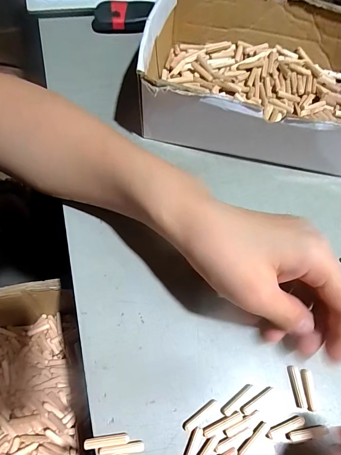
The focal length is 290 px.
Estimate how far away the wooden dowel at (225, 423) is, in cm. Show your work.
Edge pixels: (203, 433), (242, 414)
Real span ≈ 3.1 cm
Span in pixels = √((242 − 203)² + (433 − 414)²) = 43 px
Depth = focal length × real span ÷ span in pixels = 290 × 3.1 ÷ 43 = 20.9 cm
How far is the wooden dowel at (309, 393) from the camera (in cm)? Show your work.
Edge pixels: (304, 369), (313, 412)
Real span ≈ 3.4 cm
Span in pixels = √((313 − 304)² + (412 − 369)²) = 44 px
Depth = focal length × real span ÷ span in pixels = 290 × 3.4 ÷ 44 = 22.4 cm
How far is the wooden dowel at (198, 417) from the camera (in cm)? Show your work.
Edge pixels: (183, 430), (216, 401)
Real span ≈ 3.1 cm
Span in pixels = √((216 − 183)² + (430 − 401)²) = 44 px
Depth = focal length × real span ÷ span in pixels = 290 × 3.1 ÷ 44 = 20.4 cm
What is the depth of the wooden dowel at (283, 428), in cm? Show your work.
Edge pixels: (266, 435), (304, 418)
Real span ≈ 3.0 cm
Span in pixels = √((304 − 266)² + (435 − 418)²) = 42 px
Depth = focal length × real span ÷ span in pixels = 290 × 3.0 ÷ 42 = 20.7 cm
